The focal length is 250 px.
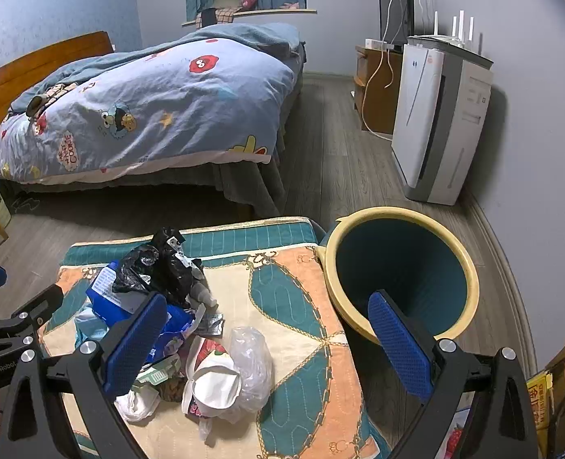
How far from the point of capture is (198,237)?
16.55 inches

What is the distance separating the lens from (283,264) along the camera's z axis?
376 millimetres

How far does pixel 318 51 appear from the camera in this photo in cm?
239.3

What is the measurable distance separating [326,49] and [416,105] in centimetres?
233.6

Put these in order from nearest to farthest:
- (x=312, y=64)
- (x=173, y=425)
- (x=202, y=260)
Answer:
(x=173, y=425) → (x=202, y=260) → (x=312, y=64)

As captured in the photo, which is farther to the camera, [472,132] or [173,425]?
[472,132]

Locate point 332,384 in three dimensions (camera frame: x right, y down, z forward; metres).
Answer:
(0.061, 0.179, 0.247)

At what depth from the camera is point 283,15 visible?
83.25 inches

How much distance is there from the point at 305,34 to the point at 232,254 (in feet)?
9.823

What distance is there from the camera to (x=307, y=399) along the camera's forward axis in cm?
23.6

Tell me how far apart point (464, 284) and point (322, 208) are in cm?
56.6

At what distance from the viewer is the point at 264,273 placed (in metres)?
0.368

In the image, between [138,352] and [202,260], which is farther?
[202,260]

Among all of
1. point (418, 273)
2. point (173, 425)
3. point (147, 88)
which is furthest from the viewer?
point (147, 88)

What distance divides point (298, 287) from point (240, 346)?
129mm

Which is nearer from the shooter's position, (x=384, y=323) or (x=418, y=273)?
(x=384, y=323)

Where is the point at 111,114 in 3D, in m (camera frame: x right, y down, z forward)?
(-0.503, -0.344, 0.555)

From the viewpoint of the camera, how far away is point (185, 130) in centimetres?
51.7

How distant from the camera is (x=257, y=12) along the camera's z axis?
211.3cm

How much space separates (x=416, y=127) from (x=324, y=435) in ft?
3.006

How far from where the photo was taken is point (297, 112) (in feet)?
5.106

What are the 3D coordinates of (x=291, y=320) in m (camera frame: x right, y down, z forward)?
(0.013, 0.119, 0.313)

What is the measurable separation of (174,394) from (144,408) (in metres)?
0.044
